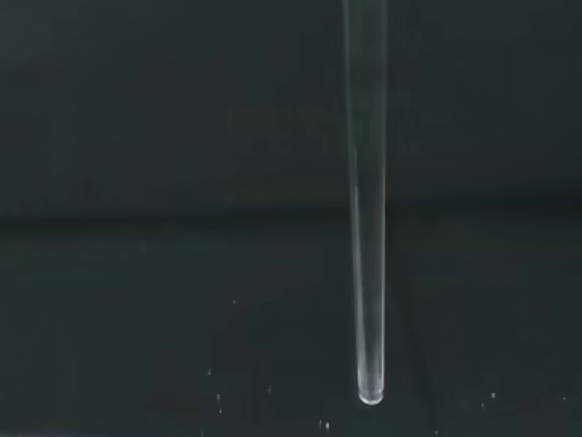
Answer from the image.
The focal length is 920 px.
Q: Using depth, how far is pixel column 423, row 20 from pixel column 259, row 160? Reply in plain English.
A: It's about 8.3 inches.
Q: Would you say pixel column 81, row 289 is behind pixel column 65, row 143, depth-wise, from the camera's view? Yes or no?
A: no
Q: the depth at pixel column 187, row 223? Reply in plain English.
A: Roughly 23.4 inches from the viewpoint.
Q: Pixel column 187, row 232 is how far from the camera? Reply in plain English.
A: Around 23.2 inches.
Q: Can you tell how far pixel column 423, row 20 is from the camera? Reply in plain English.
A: Estimated at 29.6 inches.
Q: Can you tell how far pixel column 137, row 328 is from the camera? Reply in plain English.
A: Looks like 21.1 inches.
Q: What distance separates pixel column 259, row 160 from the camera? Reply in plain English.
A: 25.0 inches from the camera.
